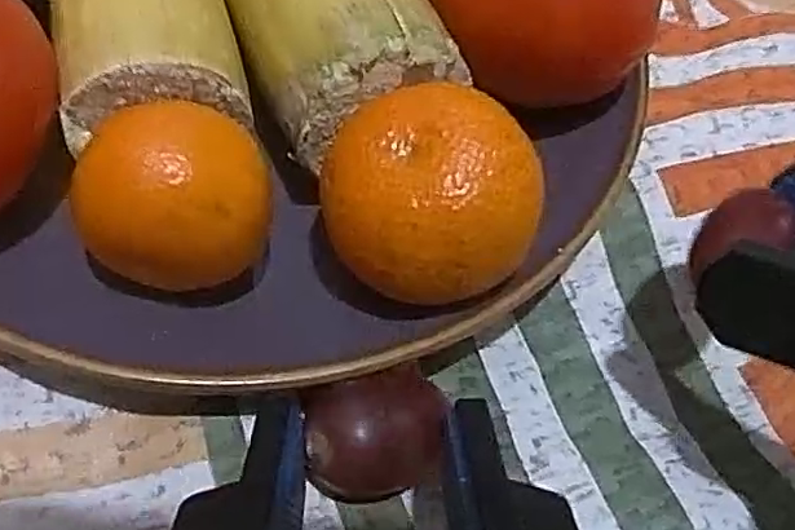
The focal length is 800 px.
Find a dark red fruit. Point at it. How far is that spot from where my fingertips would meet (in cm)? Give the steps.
Where the fingertips would meet: at (379, 431), depth ≈ 13.1 cm
Dark red fruit: at (374, 454), depth ≈ 11.9 cm
Ahead = object depth - fingertip depth = 11.9 - 13.1 = -1.2 cm
Right of the fingertips ≈ -0.1 cm
Down from the fingertips ≈ 0.1 cm
Straight-line distance = √(ahead² + right² + down²) = √((-1.2)² + (-0.1)² + 0.1²) = 1.2 cm
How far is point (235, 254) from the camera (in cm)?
12.6
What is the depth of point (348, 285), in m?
0.14
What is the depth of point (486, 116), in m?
0.13
